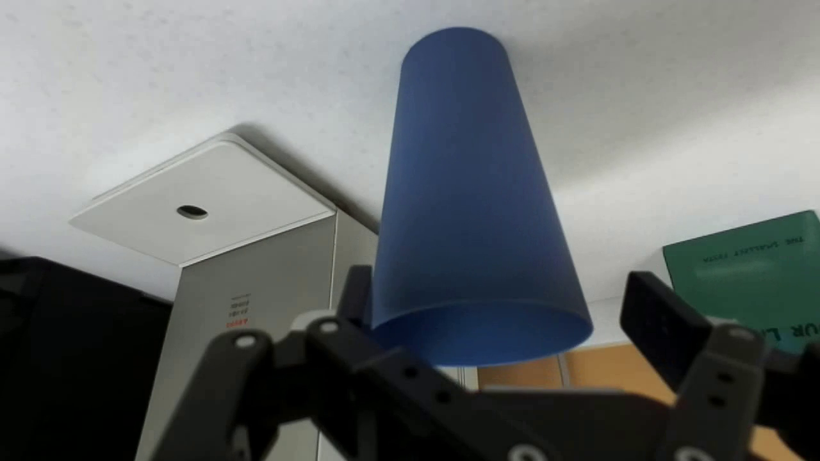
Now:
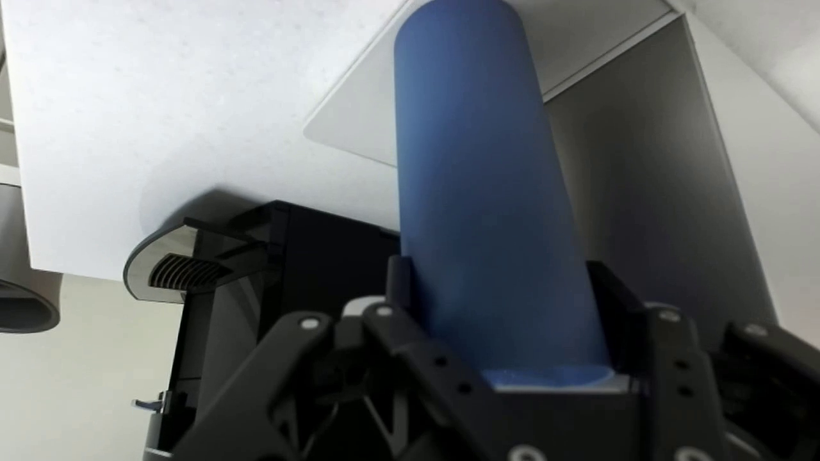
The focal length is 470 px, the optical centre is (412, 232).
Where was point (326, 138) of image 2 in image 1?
[89, 229]
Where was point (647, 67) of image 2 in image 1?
[314, 239]
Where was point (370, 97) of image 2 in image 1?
[130, 212]
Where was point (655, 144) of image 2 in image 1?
[304, 288]
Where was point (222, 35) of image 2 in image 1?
[9, 145]
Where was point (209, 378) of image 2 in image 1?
out of view
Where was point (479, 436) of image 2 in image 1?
on the gripper
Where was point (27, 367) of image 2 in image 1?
out of view
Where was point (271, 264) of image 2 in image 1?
[15, 315]
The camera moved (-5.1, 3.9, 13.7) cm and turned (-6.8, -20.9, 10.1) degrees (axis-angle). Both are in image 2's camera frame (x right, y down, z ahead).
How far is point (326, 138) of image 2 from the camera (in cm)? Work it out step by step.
In image 1: (89, 229)
Lens distortion: small
Without the rotation = (89, 229) rotated by (6.8, 20.9, -10.1) degrees = (297, 212)
Parallax in y = 212 − 138 = 74 px
Pixels from centre = 212 − 232 = -20 px
Depth = (focal length × move down − pixels from centre × move ahead) / parallax = (470 × 3.9 − (-20) × 13.7) / 74 = (1833 − (-274)) / 74 = 2107 / 74 = 28.5 cm
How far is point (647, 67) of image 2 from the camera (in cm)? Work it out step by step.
In image 1: (314, 239)
Lens distortion: small
Without the rotation = (314, 239) rotated by (6.8, 20.9, -10.1) degrees = (484, 185)
Parallax in x = 484 − 647 = -163 px
Pixels from centre = 484 − 412 = 72 px
Depth = (focal length × move right − pixels from centre × move ahead) / parallax = (470 × (-5.1) − 72 × 13.7) / (-163) = (-2397 − 986.4) / (-163) = -3383.4 / (-163) = 20.8 cm
